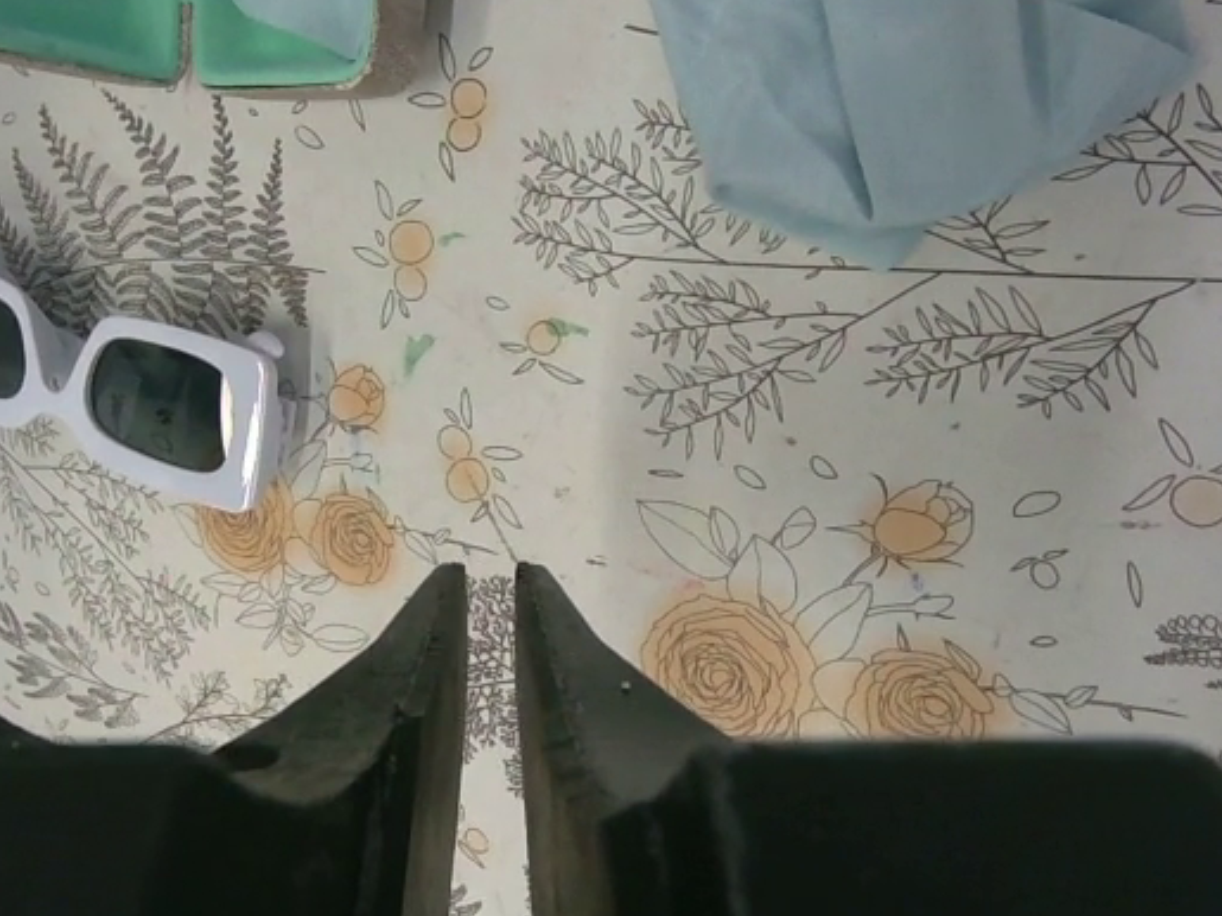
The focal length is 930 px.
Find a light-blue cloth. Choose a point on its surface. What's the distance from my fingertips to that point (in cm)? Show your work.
Where the fingertips would meet: at (484, 591), depth ~ 14.9 cm
Light-blue cloth: at (879, 81), depth ~ 16.5 cm
Ahead = object depth - fingertip depth = 16.5 - 14.9 = 1.6 cm
Right of the fingertips ~ 7.0 cm
Down from the fingertips ~ -8.9 cm
Total distance = sqrt(ahead**2 + right**2 + down**2) = sqrt(1.6**2 + 7.0**2 + (-8.9)**2) = 11.4 cm
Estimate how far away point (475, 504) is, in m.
0.237
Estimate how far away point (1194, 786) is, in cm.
3.2
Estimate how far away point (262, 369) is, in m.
0.238
